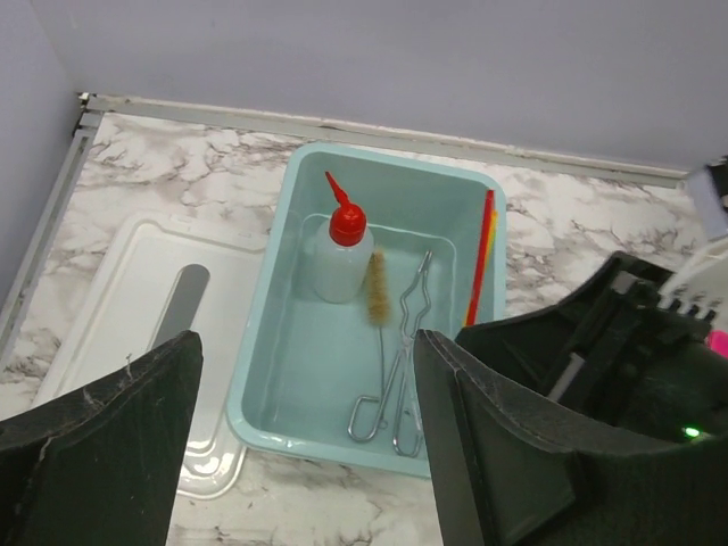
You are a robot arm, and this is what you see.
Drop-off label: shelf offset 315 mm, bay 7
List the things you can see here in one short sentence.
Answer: There is a pale teal bin holding a squeeze bottle, a brush, metal tongs and a red and yellow strip, with a white lid-like panel beside it and black gripper parts in front.
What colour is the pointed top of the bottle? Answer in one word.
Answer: Red
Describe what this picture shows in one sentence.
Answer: A black robot gripper is held over a pale teal bin of lab-style tools on a marble-patterned surface, with a white panel lying to the left.
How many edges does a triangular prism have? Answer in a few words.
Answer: Nine edges
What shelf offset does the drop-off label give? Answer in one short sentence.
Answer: The shelf offset is 315 mm.
In terms of distance to the camera, which is greater: the white lid @ (138, 330) or point (395, 256)?
Answer: point (395, 256)
